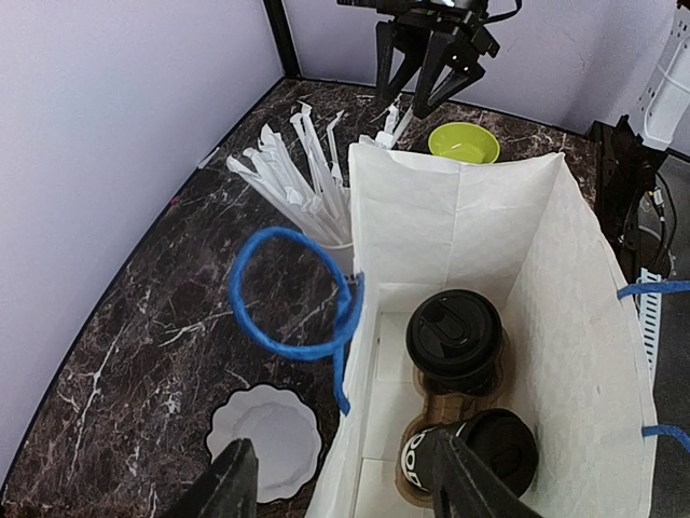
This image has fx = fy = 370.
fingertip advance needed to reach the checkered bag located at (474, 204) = 18cm
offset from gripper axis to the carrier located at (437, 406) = right: 10cm; down: 20cm
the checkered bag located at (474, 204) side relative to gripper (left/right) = right
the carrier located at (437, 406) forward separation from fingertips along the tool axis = 20cm
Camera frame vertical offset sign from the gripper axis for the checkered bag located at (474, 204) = up
